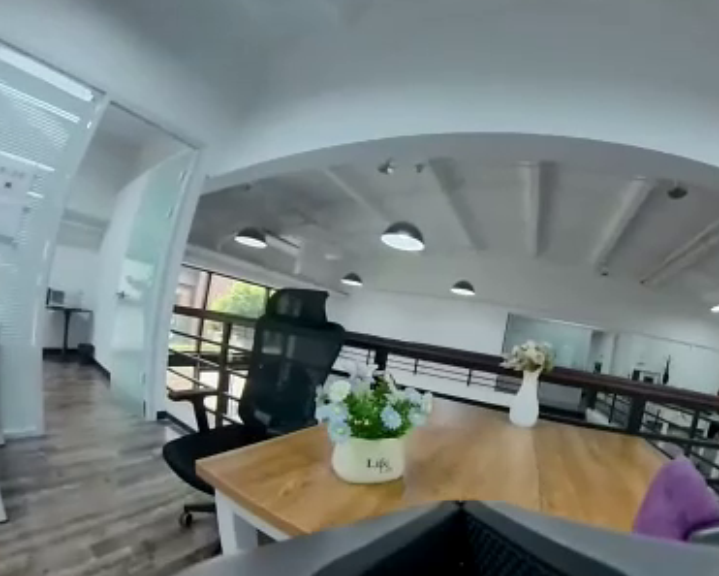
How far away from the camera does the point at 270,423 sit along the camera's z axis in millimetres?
1302

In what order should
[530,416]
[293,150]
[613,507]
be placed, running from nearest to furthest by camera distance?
1. [613,507]
2. [530,416]
3. [293,150]

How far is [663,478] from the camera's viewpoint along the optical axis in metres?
0.122

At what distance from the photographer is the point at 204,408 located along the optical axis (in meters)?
1.269

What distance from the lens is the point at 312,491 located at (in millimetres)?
387

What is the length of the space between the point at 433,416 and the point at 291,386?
0.711 metres

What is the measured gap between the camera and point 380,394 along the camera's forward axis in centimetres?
45.7

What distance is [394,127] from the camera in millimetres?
1748

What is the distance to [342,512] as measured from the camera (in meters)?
0.335

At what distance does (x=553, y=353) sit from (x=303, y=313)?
3.604 feet

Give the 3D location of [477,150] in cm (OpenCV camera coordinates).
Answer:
(61.8, -80.7, 154.1)

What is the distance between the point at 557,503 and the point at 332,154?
2.208m

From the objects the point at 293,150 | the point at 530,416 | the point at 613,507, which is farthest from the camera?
the point at 293,150

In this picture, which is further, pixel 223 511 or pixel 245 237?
pixel 245 237

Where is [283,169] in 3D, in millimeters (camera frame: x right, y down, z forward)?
(-620, -940, 2414)

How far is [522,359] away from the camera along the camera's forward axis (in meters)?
0.838

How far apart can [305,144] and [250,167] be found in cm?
60.3

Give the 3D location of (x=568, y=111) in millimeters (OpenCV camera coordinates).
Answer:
(998, -998, 1213)

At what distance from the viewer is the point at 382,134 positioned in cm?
177.3

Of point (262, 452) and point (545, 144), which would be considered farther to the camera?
point (545, 144)

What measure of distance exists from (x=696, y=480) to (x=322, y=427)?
72.1cm

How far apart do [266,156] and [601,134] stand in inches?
89.39
